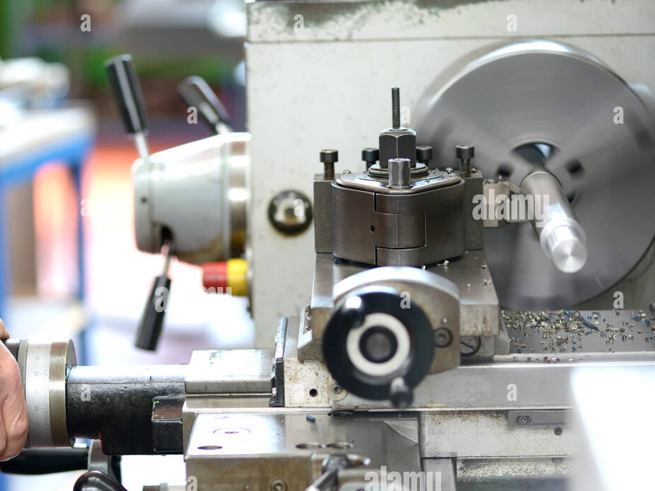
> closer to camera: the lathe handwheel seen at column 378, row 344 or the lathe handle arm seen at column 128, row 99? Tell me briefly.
The lathe handwheel, I think.
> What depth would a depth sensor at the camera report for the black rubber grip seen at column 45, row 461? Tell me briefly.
About 1.59m.
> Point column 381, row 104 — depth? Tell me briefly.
1.73m from the camera.
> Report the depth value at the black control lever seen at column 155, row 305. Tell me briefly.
1.86m from the camera.
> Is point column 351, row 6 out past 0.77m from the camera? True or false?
true
